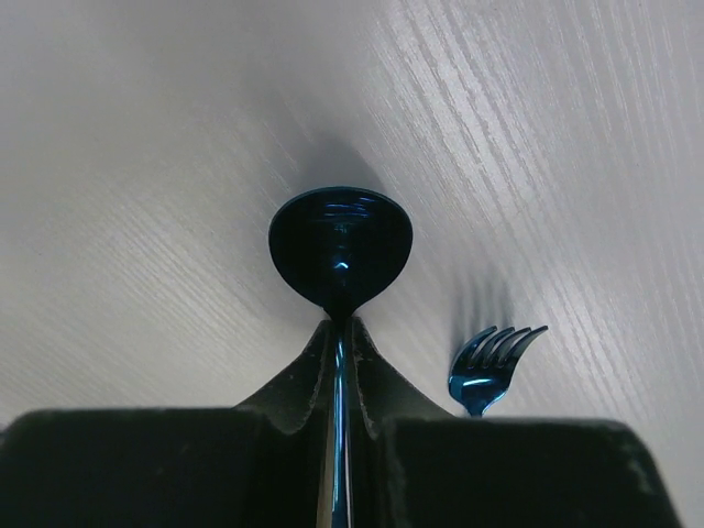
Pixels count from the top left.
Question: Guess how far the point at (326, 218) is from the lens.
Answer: About 11.6 centimeters

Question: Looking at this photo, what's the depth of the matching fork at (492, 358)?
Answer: About 15.8 centimeters

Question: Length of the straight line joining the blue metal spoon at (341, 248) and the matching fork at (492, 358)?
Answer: About 7.7 centimeters

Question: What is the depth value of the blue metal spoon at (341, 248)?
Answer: About 12.1 centimeters

